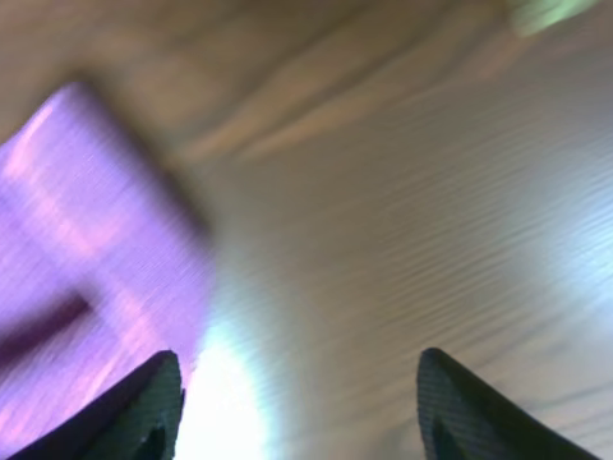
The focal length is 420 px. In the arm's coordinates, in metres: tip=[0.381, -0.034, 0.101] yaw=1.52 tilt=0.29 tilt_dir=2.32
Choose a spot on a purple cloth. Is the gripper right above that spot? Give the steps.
Purple cloth: pixel (51, 270)
Spot straight below the gripper: (247, 251)
Error right in the image ~ -0.088 m
Error up in the image ~ -0.005 m
Image right, in the arm's axes = (cos(yaw), sin(yaw)) = (cos(1.52), sin(1.52)) = (0.051, 0.999)
Image up, in the arm's axes = (-sin(yaw), cos(yaw)) = (-0.999, 0.051)
Move = error right * image right + error up * image up = -0.088 * (0.051, 0.999) + (-0.005) * (-0.999, 0.051) = (0.001, -0.088) m
New position = tip + move = (0.381, -0.034) + (0.001, -0.088) = (0.382, -0.122) m
Length of the move = sqrt(0.001**2 + (-0.088)**2) = 0.088 m
Lined up (within 0.02 m)? 0.088 >= 0.02, so no
